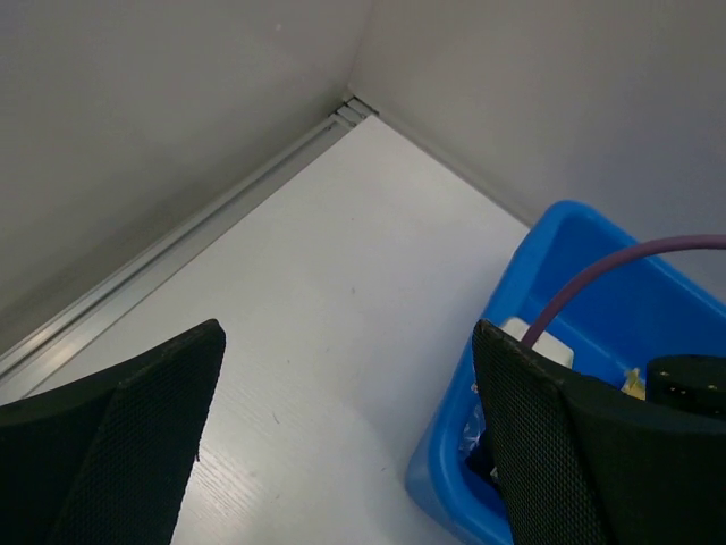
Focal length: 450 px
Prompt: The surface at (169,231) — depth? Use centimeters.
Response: Roughly 54.2 cm from the viewpoint.

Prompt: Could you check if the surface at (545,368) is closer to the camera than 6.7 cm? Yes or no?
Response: No.

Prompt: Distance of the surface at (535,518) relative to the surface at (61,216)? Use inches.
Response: The distance is about 16.8 in.

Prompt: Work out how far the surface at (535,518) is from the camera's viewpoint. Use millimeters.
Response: Estimated at 94 mm.

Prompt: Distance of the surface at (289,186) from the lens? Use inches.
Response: Looks like 22.3 in.

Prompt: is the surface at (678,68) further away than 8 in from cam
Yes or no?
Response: Yes.

